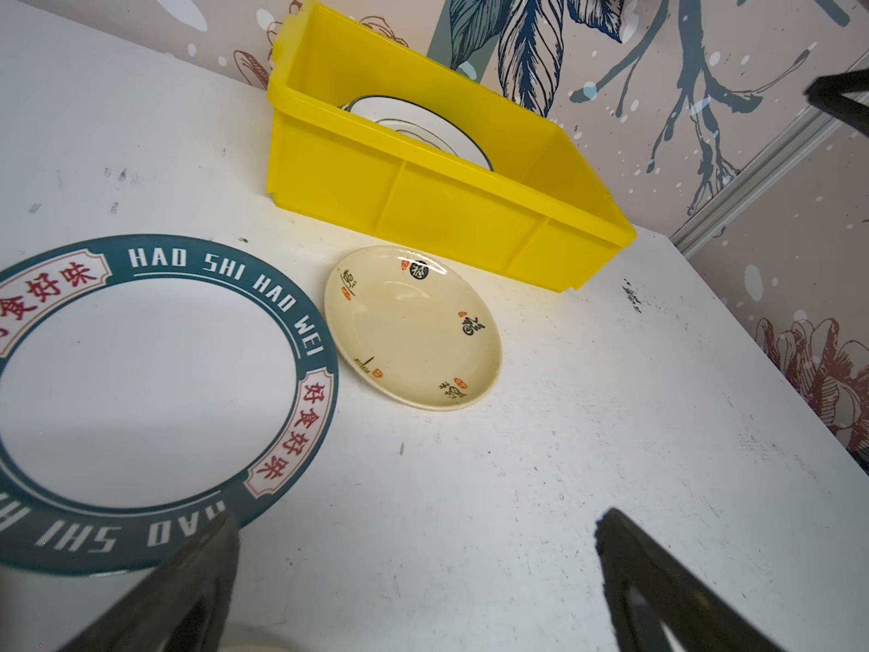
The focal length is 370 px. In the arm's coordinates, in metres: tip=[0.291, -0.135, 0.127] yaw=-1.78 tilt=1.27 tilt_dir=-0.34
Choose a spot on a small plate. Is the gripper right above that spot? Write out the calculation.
Small plate: pixel (413, 327)
Where the gripper would land: (312, 606)
Error right in the image ~ 0.049 m
Error up in the image ~ 0.179 m
Image right, in the arm's axes = (cos(yaw), sin(yaw)) = (cos(-1.78), sin(-1.78)) = (-0.208, -0.978)
Image up, in the arm's axes = (-sin(yaw), cos(yaw)) = (0.978, -0.208)
Move = error right * image right + error up * image up = 0.049 * (-0.208, -0.978) + 0.179 * (0.978, -0.208) = (0.165, -0.085) m
Goal = tip + move = (0.291, -0.135) + (0.165, -0.085) = (0.456, -0.220) m
Distance to move = sqrt(0.165**2 + (-0.085)**2) = 0.186 m
Lined up (within 0.02 m)? 0.186 >= 0.02, so no
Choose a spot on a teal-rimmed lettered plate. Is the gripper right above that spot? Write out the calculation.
Teal-rimmed lettered plate: pixel (119, 390)
Where the gripper would land: (312, 606)
Error right in the image ~ -0.115 m
Error up in the image ~ 0.078 m
Image right, in the arm's axes = (cos(yaw), sin(yaw)) = (cos(-1.78), sin(-1.78)) = (-0.208, -0.978)
Image up, in the arm's axes = (-sin(yaw), cos(yaw)) = (0.978, -0.208)
Move = error right * image right + error up * image up = -0.115 * (-0.208, -0.978) + 0.078 * (0.978, -0.208) = (0.100, 0.096) m
Goal = tip + move = (0.291, -0.135) + (0.100, 0.096) = (0.391, -0.039) m
Distance to move = sqrt(0.100**2 + 0.096**2) = 0.139 m
Lined up (within 0.02 m)? 0.139 >= 0.02, so no
